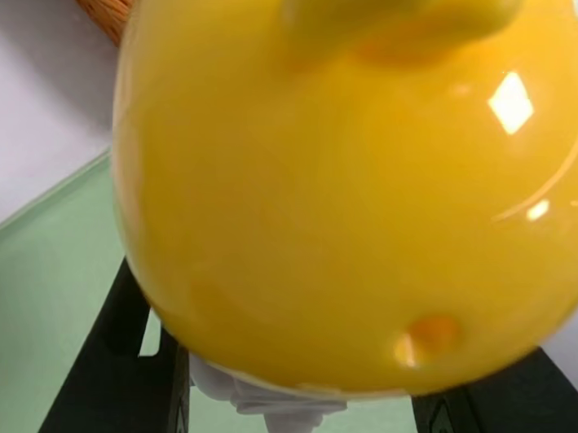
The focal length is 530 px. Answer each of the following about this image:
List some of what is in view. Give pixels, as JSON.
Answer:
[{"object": "duck toy", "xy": [373, 162]}]

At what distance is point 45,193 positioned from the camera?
296mm

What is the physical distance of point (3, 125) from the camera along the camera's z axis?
0.31 m

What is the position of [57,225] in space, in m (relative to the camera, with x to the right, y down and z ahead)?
(-0.135, 0.006, 0.296)

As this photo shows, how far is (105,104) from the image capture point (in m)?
0.33

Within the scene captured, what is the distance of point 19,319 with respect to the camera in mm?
272

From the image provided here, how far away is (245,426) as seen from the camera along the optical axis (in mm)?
290

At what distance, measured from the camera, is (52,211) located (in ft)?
0.98

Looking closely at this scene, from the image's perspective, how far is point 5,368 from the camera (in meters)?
0.26

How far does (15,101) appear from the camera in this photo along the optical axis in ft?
1.03

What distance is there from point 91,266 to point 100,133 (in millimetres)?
88

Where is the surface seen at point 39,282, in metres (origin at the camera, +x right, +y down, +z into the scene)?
(-0.140, 0.037, 0.282)
